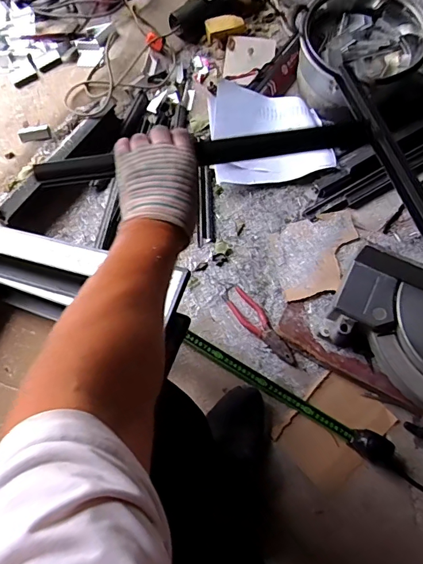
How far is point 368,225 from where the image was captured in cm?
93.4

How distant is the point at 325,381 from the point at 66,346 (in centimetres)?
65.7

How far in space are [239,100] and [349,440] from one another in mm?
755

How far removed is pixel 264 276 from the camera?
2.990 feet

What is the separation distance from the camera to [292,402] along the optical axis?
0.808 metres

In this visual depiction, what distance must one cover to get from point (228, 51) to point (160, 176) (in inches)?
33.28

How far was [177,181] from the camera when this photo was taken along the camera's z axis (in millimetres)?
456

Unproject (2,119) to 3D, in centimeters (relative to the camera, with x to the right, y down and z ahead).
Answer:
(-49.5, -38.3, 100.8)

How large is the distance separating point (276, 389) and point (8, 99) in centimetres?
92.1

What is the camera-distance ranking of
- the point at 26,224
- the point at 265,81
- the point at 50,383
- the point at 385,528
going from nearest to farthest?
the point at 50,383
the point at 385,528
the point at 26,224
the point at 265,81

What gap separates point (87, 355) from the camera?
0.274m

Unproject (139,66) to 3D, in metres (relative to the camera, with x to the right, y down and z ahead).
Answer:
(-0.179, -0.540, 1.068)

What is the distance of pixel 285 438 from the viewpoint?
79.2 cm

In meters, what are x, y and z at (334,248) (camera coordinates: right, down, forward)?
(0.259, -0.070, 0.900)

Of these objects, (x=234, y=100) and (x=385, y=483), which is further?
(x=234, y=100)

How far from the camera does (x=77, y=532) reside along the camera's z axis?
0.581 ft

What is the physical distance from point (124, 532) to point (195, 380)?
65.9 centimetres

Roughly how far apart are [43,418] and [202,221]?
0.756m

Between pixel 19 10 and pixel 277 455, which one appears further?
pixel 19 10

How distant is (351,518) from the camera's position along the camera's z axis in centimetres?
75.5

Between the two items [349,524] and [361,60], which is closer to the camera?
[349,524]

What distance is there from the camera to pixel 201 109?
1061 mm

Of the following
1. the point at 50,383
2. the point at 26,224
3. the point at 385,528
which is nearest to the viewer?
the point at 50,383
